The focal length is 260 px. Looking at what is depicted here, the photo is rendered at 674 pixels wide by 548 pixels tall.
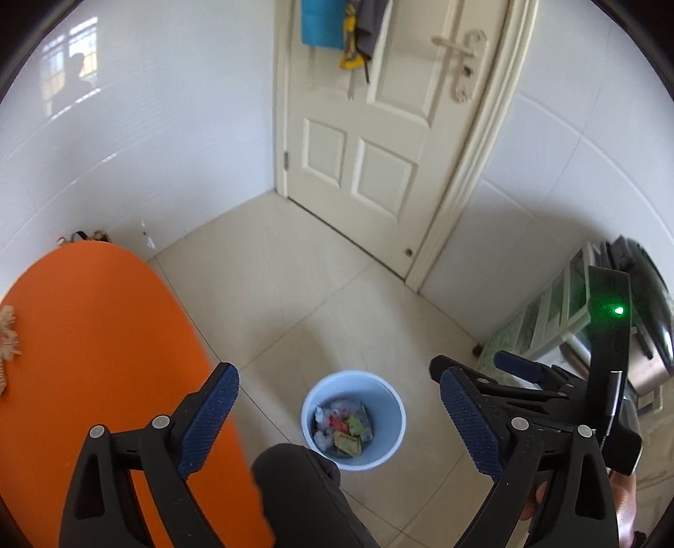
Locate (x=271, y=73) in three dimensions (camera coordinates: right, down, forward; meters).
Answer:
(-0.225, -0.734, 0.665)

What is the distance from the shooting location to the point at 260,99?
729 mm

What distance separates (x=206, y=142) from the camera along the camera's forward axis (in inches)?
29.35

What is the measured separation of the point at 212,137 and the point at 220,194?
0.254 meters

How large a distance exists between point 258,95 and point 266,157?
0.274 metres

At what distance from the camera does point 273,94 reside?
28.99 inches

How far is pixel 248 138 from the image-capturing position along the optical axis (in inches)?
32.69

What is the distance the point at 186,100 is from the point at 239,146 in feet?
0.941

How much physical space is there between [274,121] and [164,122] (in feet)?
1.363

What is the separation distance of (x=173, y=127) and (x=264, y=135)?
1.175 feet

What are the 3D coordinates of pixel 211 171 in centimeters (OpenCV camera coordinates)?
(-47.7, -43.2, 84.4)

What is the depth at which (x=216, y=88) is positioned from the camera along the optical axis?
0.609m

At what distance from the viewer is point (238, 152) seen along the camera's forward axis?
2.800 ft

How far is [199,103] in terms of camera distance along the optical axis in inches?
24.40

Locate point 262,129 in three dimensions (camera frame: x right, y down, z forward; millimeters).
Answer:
(-281, -587, 831)

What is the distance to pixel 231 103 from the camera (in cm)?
68.4

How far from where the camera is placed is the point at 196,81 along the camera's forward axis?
1.805 ft
